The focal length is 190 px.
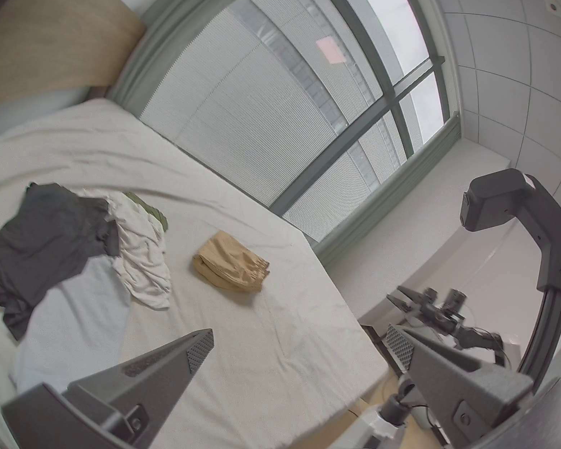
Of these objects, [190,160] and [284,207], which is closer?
[190,160]

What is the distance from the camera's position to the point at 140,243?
1.267ft

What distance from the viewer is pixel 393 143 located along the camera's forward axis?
1.75m

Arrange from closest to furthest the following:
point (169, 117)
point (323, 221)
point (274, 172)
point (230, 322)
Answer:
point (230, 322), point (169, 117), point (274, 172), point (323, 221)

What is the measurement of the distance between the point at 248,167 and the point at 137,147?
2.933 ft

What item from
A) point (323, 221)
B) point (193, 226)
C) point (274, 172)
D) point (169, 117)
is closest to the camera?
point (193, 226)

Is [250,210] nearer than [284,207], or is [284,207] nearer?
[250,210]

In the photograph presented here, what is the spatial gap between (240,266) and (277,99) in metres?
1.27

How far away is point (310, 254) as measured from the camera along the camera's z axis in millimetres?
1577

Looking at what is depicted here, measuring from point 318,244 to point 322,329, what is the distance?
1.42 metres

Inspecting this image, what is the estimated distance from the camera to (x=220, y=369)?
335 millimetres

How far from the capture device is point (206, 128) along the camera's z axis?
1.22 meters

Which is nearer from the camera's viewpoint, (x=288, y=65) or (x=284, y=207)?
(x=288, y=65)

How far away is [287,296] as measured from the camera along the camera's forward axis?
78.2 cm

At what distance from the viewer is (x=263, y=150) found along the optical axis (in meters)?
1.48

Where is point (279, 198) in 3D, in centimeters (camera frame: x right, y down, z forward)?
(-0.6, -24.7, 178.3)

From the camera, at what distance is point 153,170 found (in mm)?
711

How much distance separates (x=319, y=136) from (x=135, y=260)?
5.355 ft

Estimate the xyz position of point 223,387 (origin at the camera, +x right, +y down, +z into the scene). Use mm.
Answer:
(-129, 339, 301)

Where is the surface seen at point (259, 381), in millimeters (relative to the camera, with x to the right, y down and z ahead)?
(-59, 384, 371)

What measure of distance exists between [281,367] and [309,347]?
0.609 feet

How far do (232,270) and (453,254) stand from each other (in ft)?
9.59

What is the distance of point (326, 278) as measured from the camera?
55.38 inches
